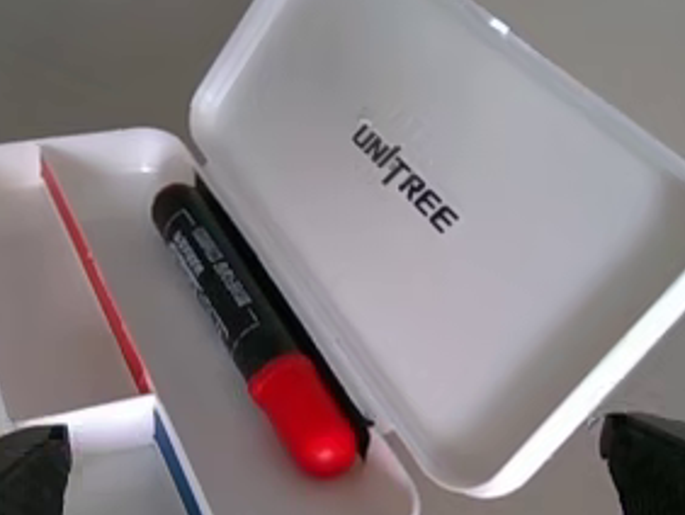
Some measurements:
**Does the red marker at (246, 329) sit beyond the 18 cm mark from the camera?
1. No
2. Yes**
2. Yes

